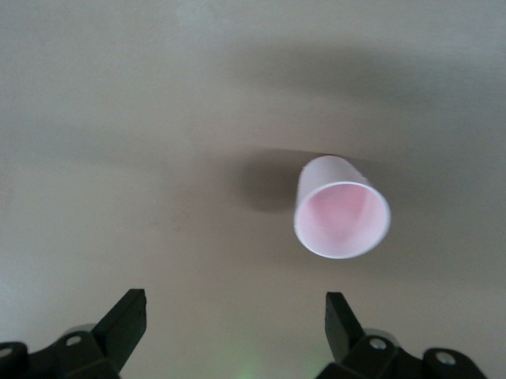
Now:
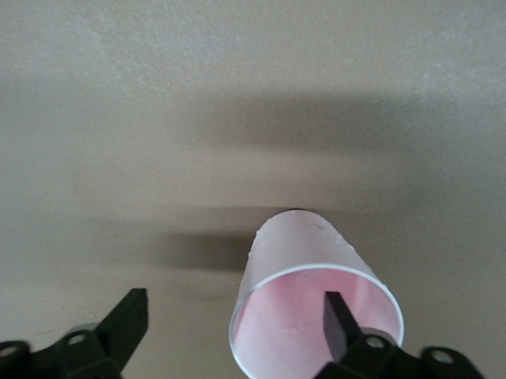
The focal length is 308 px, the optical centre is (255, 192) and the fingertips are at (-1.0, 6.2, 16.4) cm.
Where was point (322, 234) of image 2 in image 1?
[348, 169]
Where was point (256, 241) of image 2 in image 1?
[303, 172]
